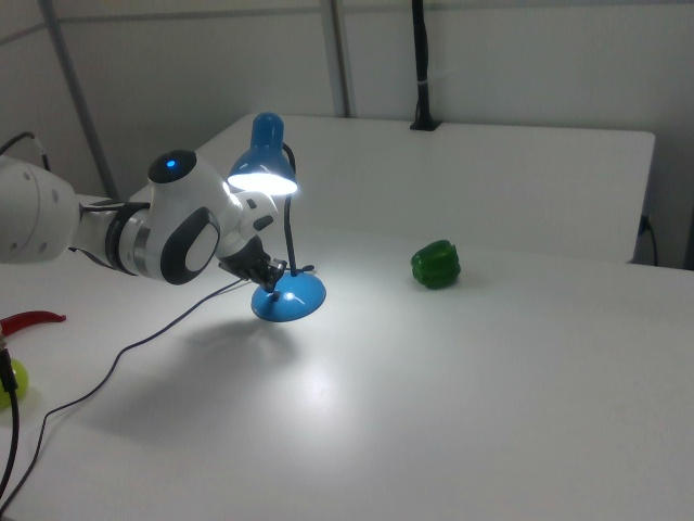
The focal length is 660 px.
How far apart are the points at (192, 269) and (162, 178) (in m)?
0.128
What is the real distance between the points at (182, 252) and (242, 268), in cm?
19.0
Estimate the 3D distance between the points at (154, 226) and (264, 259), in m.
0.238
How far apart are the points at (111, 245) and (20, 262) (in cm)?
22.7
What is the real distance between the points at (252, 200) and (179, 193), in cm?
15.9
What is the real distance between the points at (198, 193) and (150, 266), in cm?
11.7
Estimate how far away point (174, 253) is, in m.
0.868
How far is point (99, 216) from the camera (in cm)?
89.7
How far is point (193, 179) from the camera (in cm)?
88.0
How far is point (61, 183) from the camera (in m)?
0.697
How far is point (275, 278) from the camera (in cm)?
110.6
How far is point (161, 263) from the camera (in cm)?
86.9
